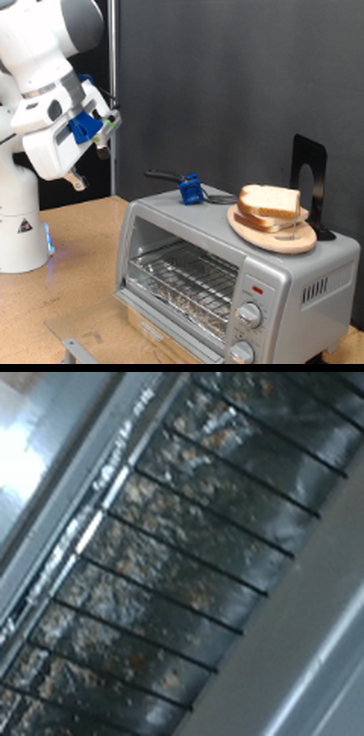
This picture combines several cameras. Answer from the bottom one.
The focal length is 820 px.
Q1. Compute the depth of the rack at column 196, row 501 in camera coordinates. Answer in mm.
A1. 360 mm.

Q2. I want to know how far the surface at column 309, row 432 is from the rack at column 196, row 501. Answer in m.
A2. It's about 0.059 m.

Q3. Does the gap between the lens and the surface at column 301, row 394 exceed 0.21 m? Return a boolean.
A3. true

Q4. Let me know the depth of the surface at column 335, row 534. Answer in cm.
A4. It's 19.5 cm away.

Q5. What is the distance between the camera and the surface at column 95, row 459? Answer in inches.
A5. It's about 12.7 in away.

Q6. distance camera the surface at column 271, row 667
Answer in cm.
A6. 19.8 cm or so.

